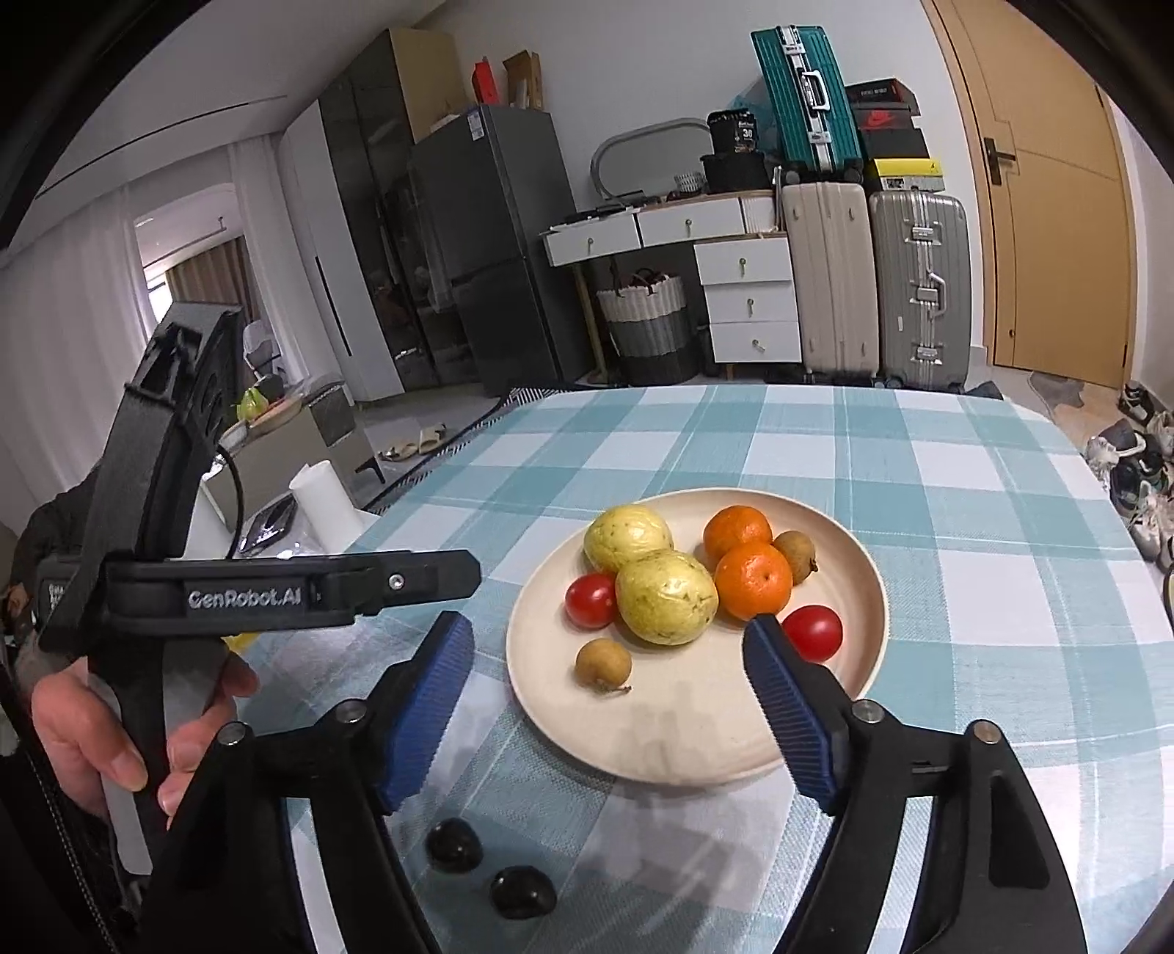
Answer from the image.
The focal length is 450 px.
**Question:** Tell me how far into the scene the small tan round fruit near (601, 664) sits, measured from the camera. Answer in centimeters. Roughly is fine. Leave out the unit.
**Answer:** 21

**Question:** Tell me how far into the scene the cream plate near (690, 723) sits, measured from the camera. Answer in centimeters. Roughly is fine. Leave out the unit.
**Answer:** 19

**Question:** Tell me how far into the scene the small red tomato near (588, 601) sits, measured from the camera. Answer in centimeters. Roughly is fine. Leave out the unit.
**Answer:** 25

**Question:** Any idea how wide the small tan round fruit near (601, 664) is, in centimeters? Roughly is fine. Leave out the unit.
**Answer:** 3

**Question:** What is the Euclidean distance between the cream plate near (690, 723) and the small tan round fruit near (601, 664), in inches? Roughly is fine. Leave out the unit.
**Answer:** 2

